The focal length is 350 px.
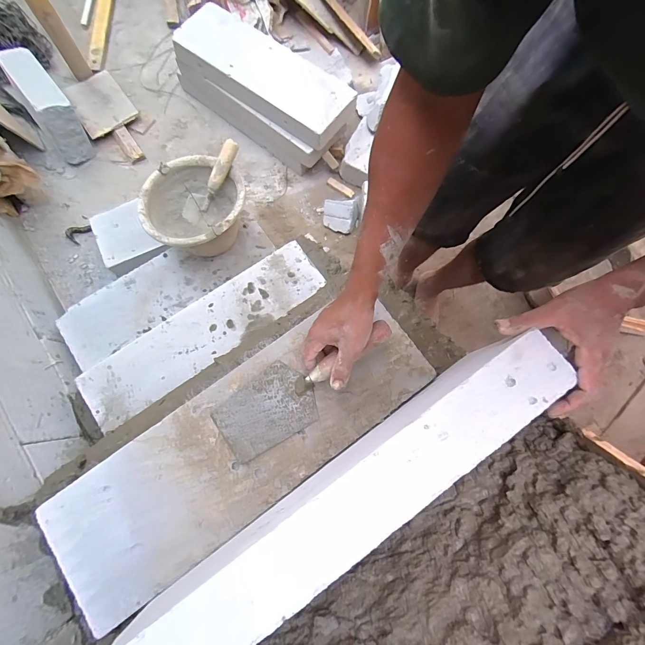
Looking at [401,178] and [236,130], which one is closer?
[401,178]

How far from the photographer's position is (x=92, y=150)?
4.407 ft

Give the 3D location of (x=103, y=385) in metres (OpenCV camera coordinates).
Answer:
(-0.504, 0.146, 0.804)

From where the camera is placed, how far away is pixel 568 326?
1.312ft

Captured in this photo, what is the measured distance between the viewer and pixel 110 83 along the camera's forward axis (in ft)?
4.588

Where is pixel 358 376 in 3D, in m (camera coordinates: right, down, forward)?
(0.058, 0.087, 0.560)

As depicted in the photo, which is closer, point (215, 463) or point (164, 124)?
point (215, 463)

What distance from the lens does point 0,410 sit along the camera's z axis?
2.229 feet

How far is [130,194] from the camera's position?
1309 millimetres

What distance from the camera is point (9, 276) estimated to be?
999mm

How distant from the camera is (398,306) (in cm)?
67.4

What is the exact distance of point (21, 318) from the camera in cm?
91.9

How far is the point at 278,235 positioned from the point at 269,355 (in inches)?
30.99

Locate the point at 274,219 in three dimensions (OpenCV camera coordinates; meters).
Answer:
(-0.173, -0.374, 1.262)

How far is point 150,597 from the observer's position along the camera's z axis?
0.486 metres

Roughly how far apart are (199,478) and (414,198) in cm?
49.0

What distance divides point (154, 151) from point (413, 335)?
1.293 m

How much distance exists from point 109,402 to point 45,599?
36.8 cm

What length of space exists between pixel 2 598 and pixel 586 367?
2.646ft

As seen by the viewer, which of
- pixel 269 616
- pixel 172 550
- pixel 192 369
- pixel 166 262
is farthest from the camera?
pixel 166 262

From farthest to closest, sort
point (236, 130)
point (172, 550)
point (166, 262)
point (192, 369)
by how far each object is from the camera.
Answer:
1. point (236, 130)
2. point (166, 262)
3. point (192, 369)
4. point (172, 550)

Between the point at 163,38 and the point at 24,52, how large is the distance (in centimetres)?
57.3

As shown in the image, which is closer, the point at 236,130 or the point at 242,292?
the point at 242,292
